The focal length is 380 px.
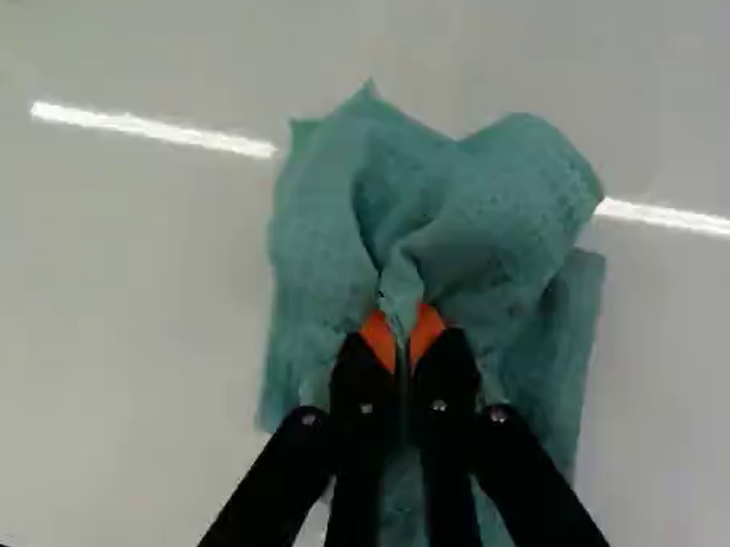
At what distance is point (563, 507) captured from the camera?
3.71 inches

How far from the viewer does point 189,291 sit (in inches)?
9.16

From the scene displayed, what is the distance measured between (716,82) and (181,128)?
347 millimetres

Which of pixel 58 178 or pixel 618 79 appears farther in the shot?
pixel 58 178

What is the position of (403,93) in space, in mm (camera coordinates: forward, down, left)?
(240, -116, -25)

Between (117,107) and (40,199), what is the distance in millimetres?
75

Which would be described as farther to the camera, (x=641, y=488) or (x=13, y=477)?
(x=13, y=477)

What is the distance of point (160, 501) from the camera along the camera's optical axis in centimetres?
21.5

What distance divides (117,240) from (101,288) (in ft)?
0.10

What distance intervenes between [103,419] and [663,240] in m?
0.33

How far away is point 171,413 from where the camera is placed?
0.729 ft

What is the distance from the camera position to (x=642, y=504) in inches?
7.31

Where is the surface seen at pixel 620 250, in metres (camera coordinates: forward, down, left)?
(0.208, -0.013, -0.148)

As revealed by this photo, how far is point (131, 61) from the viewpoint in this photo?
266 millimetres

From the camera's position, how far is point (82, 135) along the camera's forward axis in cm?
26.0

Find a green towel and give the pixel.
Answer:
[495, 200]

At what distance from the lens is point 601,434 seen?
7.62 inches

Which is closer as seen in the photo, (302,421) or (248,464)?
(302,421)
